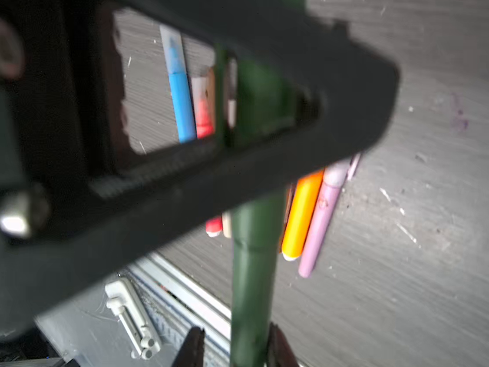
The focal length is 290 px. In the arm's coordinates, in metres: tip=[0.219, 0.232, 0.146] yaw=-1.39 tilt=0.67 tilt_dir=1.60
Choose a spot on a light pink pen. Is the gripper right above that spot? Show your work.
Light pink pen: at (322, 206)
Going straight down, the gripper lands at: (357, 192)
Offset right in the picture ≈ -0.017 m
Offset up in the picture ≈ -0.011 m
Picture right, in the arm's axes = (cos(yaw), sin(yaw)) = (cos(-1.39), sin(-1.39)) = (0.180, -0.984)
Picture up, in the arm's axes = (-sin(yaw), cos(yaw)) = (0.984, 0.180)
Move = offset right * picture right + offset up * picture up = -0.017 * (0.180, -0.984) + (-0.011) * (0.984, 0.180) = (-0.014, 0.015) m
Target = tip + move = (0.219, 0.232) + (-0.014, 0.015) = (0.205, 0.247) m
Length of the move = sqrt((-0.014)^2 + 0.015^2) = 0.021 m
Lined up (within 0.02 m)? 0.021 >= 0.02, so no
